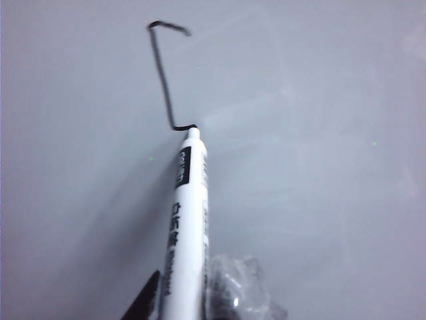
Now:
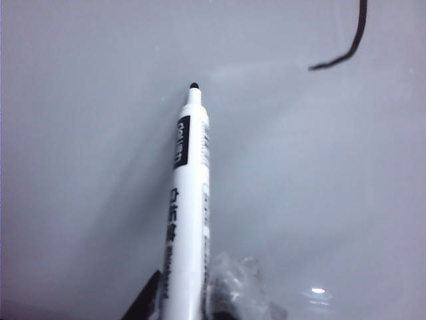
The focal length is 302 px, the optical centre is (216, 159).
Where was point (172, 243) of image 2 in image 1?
on the gripper
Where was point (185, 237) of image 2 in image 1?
moved
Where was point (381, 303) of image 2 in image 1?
out of view
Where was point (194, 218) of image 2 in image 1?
moved
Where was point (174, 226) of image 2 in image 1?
on the gripper
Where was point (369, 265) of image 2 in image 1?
out of view
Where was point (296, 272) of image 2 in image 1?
out of view
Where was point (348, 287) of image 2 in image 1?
out of view
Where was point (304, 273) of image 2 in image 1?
out of view
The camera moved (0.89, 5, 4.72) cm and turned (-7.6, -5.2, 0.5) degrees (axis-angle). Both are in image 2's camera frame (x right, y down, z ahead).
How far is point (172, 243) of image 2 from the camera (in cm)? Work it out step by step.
Match in image 1: it moves with the camera, so can't triangulate
Depth by eye ≈ 10.0 cm
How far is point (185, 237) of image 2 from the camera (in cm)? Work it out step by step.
Match in image 1: it moved, so can't triangulate
Depth by eye ≈ 10.1 cm
